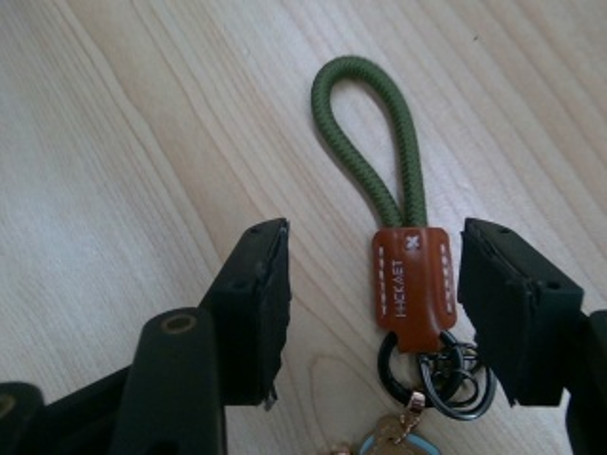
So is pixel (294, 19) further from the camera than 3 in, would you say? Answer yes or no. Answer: yes
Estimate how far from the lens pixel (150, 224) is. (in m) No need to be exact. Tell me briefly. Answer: Measured from the camera, pixel (150, 224) is 0.15 m away.
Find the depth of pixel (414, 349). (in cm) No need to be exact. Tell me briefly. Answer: Pixel (414, 349) sits 13 cm from the camera.
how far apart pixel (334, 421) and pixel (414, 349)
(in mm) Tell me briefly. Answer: The vector from pixel (334, 421) to pixel (414, 349) has a length of 37 mm.
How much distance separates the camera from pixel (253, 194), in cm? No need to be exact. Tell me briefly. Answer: From the viewpoint of this photo, pixel (253, 194) is 15 cm away.
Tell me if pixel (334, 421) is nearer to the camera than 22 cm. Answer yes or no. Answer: yes
